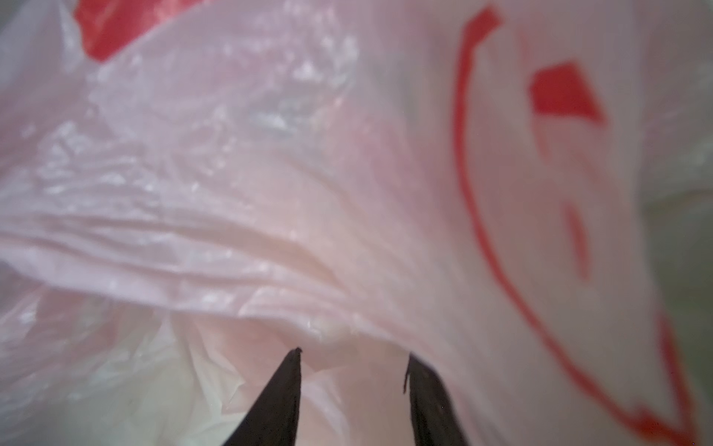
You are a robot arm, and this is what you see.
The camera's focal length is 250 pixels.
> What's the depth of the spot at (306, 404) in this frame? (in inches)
about 5.9 inches
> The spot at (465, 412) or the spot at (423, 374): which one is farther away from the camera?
the spot at (465, 412)
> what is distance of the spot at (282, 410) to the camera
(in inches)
about 2.8 inches
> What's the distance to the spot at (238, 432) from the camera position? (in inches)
about 2.3 inches
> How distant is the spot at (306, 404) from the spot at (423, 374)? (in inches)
about 4.1 inches
